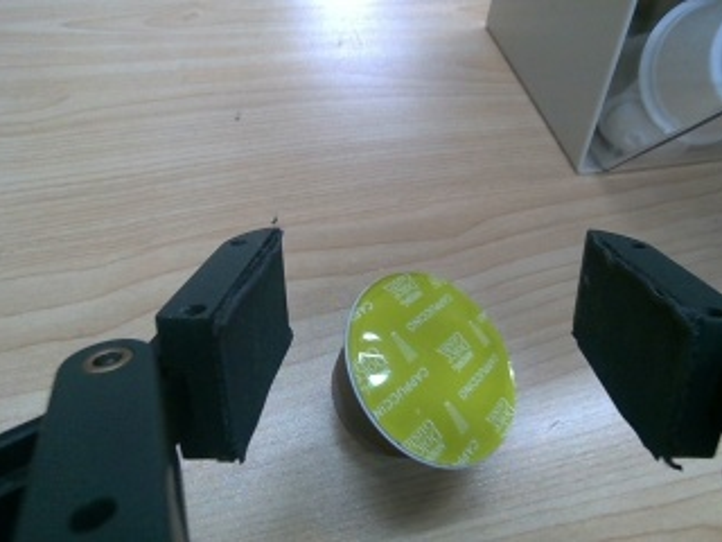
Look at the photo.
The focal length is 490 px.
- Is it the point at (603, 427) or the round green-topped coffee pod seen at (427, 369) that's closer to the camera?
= round green-topped coffee pod seen at (427, 369)
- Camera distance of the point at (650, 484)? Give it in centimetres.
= 14.3
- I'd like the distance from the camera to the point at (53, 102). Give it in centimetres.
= 23.0
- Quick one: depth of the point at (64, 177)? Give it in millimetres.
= 205
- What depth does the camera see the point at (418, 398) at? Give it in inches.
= 4.7
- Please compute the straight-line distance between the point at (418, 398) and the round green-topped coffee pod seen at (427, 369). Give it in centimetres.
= 0.8
